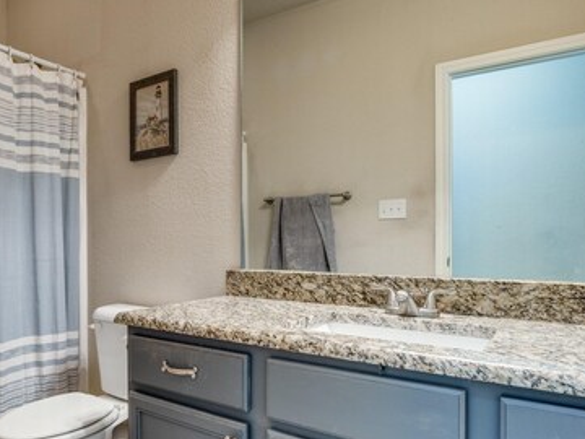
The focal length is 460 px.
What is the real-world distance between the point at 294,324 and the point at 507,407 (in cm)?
52

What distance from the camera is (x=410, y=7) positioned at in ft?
5.05

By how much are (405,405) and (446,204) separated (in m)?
0.71

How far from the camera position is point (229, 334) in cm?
108

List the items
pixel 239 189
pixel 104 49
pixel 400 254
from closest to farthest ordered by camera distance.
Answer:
pixel 400 254 < pixel 239 189 < pixel 104 49

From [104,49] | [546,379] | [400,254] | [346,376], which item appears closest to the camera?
[546,379]

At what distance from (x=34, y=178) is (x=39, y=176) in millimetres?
23

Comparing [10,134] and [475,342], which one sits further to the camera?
[10,134]

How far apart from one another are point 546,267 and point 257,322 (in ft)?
2.53

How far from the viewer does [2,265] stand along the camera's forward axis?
1776 millimetres

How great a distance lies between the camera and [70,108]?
2127 millimetres

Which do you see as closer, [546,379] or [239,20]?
[546,379]

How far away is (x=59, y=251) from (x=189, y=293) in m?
0.69

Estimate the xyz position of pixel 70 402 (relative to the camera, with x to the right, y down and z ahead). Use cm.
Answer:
(-83, 69, 159)

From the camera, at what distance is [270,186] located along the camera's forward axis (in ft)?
5.63

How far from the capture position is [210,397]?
44.7 inches

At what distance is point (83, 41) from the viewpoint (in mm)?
2229

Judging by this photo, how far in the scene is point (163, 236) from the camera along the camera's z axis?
193 centimetres

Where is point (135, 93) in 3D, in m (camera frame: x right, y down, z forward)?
(-0.71, -0.56, 2.01)

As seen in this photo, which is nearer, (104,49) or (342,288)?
(342,288)

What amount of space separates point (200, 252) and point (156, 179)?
40cm

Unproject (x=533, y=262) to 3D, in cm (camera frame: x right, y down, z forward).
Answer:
(62, 12, 134)

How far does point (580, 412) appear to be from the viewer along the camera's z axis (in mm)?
797
